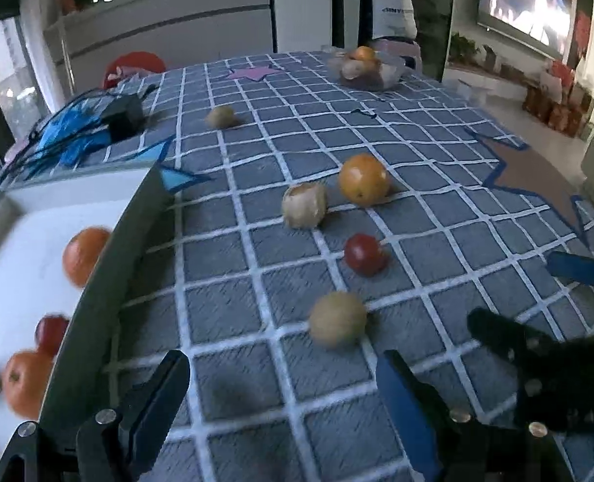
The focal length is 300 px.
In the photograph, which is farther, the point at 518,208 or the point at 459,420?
the point at 518,208

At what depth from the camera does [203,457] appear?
0.098m

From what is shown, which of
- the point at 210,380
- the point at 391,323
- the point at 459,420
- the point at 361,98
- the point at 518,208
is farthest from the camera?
the point at 361,98

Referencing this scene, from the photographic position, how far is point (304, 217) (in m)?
0.179

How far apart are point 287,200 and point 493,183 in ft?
0.666

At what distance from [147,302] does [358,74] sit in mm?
382

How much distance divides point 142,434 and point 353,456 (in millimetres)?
86

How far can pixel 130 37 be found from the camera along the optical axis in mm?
1054

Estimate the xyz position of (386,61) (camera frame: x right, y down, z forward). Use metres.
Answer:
(0.139, -0.280, 0.394)

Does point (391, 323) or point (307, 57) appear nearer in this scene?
point (391, 323)

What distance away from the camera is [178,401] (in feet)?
0.293

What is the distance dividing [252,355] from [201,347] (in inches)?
1.02

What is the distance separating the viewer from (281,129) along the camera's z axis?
28.8 cm

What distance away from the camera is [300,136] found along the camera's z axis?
0.903ft

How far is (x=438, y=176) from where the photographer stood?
0.235 m

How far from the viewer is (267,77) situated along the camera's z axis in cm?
43.0

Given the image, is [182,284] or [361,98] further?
[361,98]

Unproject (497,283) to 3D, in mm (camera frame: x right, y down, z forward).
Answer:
(128, 23, 161)

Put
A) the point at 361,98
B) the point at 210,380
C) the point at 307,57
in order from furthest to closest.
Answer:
the point at 307,57 → the point at 361,98 → the point at 210,380

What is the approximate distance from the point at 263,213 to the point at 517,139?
35.2cm

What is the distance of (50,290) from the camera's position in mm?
152

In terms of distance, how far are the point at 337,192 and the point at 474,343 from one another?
13.6 centimetres

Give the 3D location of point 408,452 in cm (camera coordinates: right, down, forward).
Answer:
(3.5, 6.1, 6.9)
